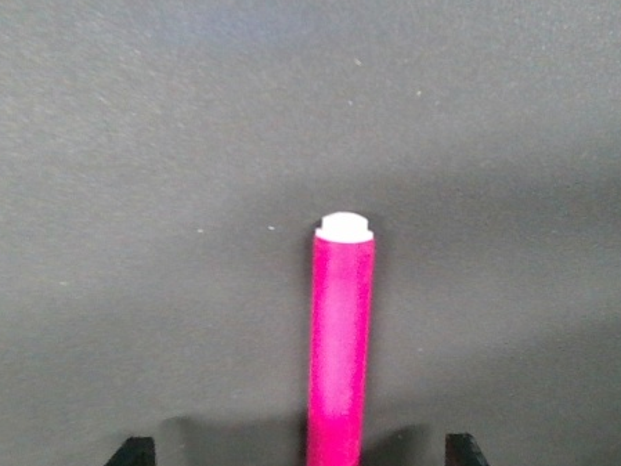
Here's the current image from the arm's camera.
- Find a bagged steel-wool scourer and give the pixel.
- I can't tell, because I don't see any bagged steel-wool scourer.
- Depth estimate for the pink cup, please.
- I can't see the pink cup here.
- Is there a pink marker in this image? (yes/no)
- Yes
